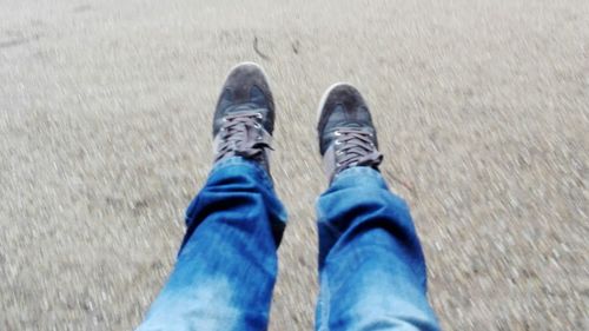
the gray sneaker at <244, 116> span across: 10.0 cm
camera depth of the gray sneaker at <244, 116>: 152.6 cm
